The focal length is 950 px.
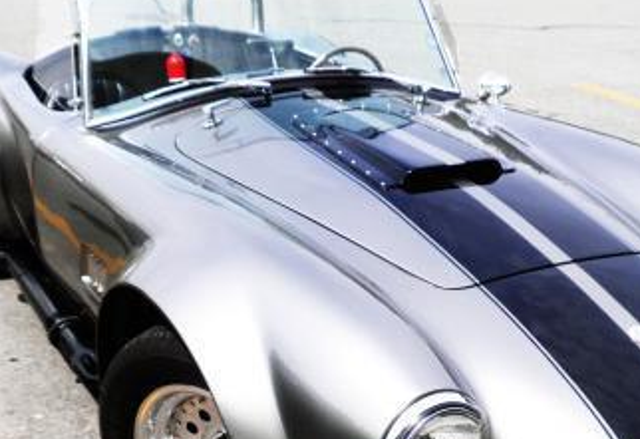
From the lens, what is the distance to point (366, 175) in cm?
290

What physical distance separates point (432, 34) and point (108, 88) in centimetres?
137

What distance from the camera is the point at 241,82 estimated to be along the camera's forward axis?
3.46m

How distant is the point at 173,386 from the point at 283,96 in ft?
4.56

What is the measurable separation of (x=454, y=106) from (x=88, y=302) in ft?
5.12

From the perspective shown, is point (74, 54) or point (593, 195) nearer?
point (593, 195)

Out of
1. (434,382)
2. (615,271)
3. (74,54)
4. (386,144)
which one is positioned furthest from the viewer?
(74,54)

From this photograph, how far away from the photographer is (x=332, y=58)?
3748 mm

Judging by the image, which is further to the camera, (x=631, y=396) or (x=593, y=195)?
(x=593, y=195)

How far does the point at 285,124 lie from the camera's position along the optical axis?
127 inches

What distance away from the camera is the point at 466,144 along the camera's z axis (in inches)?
126

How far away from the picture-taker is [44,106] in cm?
377

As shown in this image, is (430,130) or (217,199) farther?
(430,130)

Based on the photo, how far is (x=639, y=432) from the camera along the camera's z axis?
210 cm

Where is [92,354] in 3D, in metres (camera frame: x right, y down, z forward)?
(-0.73, 0.44, 3.09)

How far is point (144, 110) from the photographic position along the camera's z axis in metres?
3.37

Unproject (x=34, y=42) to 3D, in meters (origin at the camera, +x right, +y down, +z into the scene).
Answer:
(-2.91, -1.81, 10.08)

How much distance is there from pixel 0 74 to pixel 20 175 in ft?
2.30

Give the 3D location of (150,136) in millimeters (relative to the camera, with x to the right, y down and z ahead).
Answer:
(-564, -277, 3239)

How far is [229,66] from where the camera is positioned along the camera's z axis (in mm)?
3575

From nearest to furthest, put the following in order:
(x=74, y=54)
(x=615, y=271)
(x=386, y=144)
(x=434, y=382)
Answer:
(x=434, y=382) → (x=615, y=271) → (x=386, y=144) → (x=74, y=54)

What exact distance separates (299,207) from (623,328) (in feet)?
3.15

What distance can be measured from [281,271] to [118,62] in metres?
1.48
